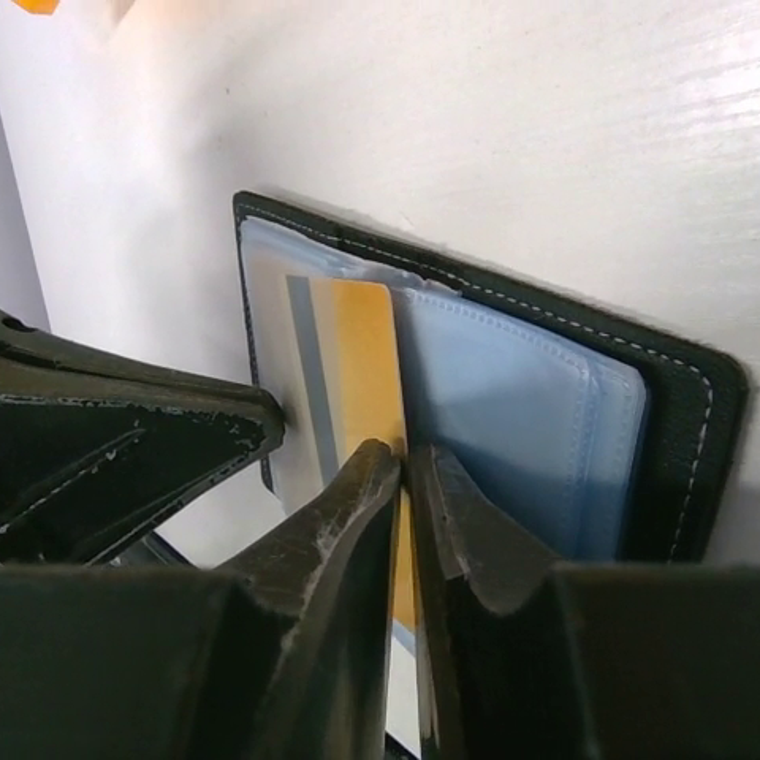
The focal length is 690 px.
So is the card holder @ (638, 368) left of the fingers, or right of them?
right

